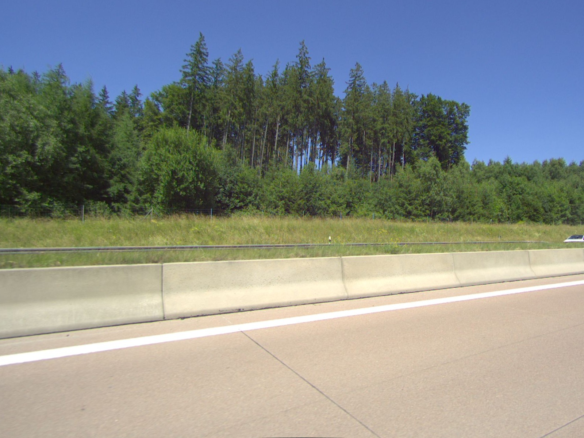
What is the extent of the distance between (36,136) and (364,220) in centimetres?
3055

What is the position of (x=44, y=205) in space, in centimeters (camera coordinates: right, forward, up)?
(-1919, 2863, 98)

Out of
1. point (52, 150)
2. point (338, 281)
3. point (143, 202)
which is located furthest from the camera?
point (143, 202)

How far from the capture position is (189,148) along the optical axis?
3410cm

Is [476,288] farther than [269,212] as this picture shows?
No

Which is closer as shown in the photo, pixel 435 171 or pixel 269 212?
pixel 269 212

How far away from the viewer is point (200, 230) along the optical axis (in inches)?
1152

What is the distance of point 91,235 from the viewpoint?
82.2 feet

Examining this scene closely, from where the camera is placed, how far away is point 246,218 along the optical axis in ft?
107

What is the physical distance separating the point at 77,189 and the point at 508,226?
54.7 metres

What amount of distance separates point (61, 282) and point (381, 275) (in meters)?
5.86

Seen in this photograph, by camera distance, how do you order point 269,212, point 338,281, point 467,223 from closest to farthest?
1. point 338,281
2. point 269,212
3. point 467,223

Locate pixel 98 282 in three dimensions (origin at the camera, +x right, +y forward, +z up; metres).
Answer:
(-2.79, 5.29, -0.88)

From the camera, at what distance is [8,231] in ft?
77.5

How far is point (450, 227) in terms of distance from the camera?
4509cm

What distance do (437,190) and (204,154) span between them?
124 feet

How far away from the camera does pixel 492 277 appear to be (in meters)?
9.54

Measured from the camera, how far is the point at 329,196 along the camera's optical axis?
1846 inches

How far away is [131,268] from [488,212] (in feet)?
225

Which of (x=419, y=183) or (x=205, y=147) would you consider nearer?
(x=205, y=147)

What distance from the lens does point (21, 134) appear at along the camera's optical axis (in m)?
27.5

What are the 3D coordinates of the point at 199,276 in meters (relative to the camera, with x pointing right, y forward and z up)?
(-1.53, 5.98, -0.90)

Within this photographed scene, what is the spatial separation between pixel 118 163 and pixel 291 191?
18.5 m
